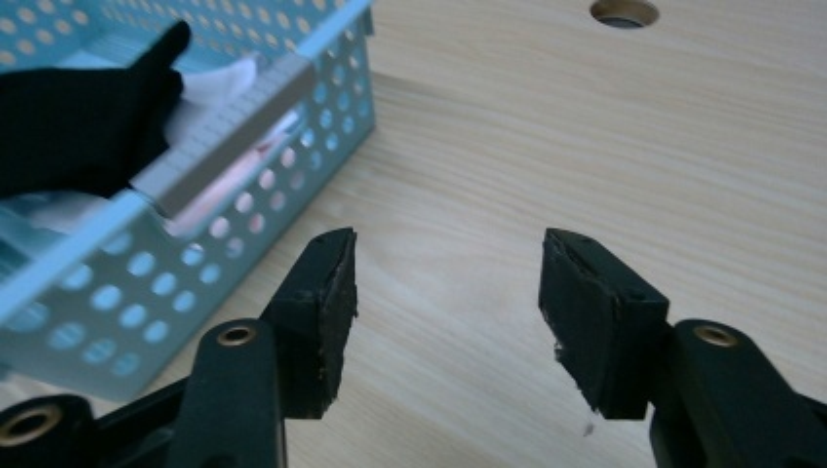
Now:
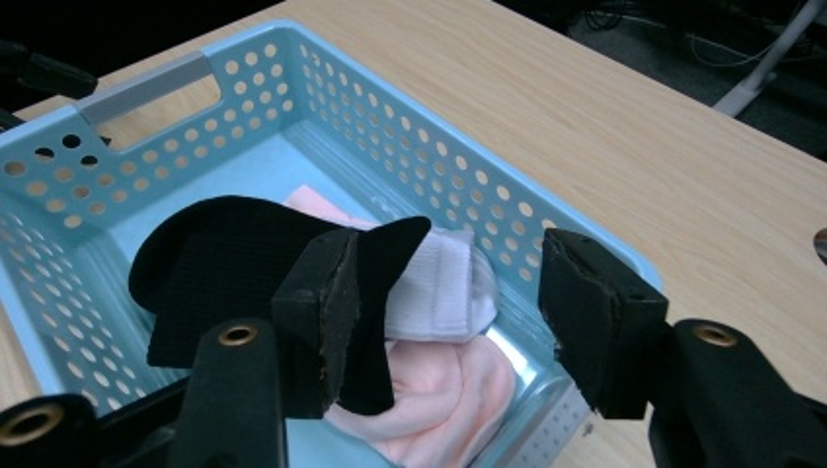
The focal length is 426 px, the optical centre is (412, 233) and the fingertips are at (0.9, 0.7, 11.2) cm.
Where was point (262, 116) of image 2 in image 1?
[50, 28]
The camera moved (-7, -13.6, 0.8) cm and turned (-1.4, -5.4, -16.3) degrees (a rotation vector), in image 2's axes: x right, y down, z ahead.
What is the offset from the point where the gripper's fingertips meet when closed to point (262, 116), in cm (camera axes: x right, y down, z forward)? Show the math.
In image 1: (50, 28)
Lens distortion: small
With the camera's turn undone = (50, 28) rotated by (1.4, 5.4, 16.3) degrees = (177, -55)
Parallax in y = -55 - 116 = -171 px
Pixels from centre = -55 - 233 = -288 px
Depth = (focal length * move down - pixels from centre * move ahead) / parallax = (426 * (-13.6) - (-288) * 0.8) / (-171) = (-5793.6 - (-230.4)) / (-171) = -5563.2 / (-171) = 32.5 cm
Right of the camera ≈ -11.6 cm
Down from the camera ≈ -9.0 cm
From the fingertips = (right, down, depth) - fingertips = (-11.6, -9.0, 32.5) - (0.9, 0.7, 11.2) = (-12.5, -9.7, 21.3) cm
Would the fingertips close on that exact spot? no
